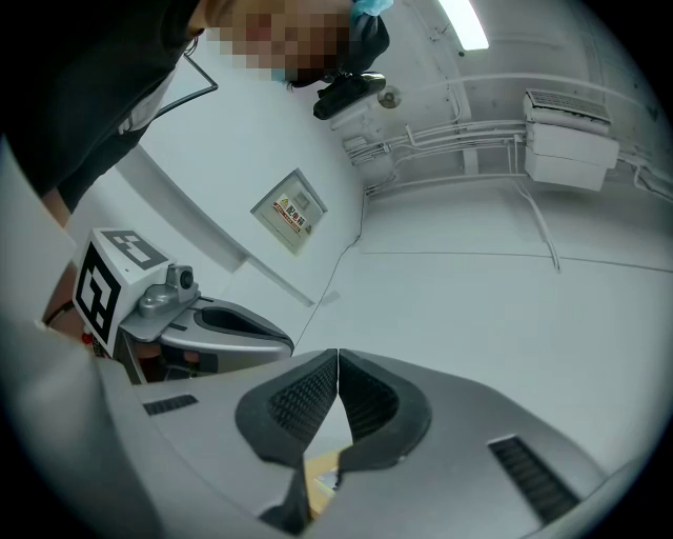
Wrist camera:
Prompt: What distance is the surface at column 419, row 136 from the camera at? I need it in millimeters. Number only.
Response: 1217

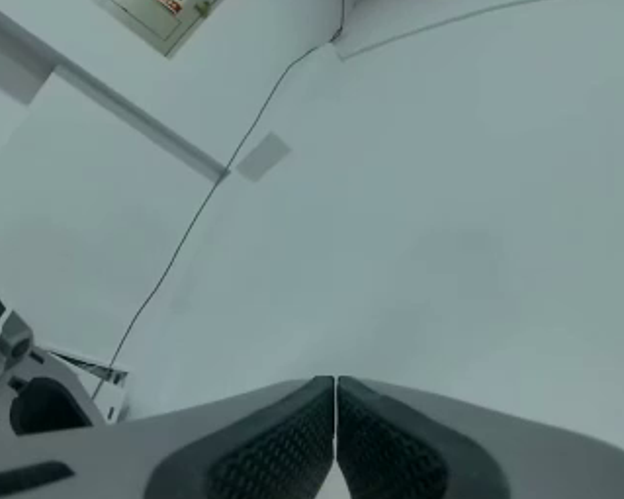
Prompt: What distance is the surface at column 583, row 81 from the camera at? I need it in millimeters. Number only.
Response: 409

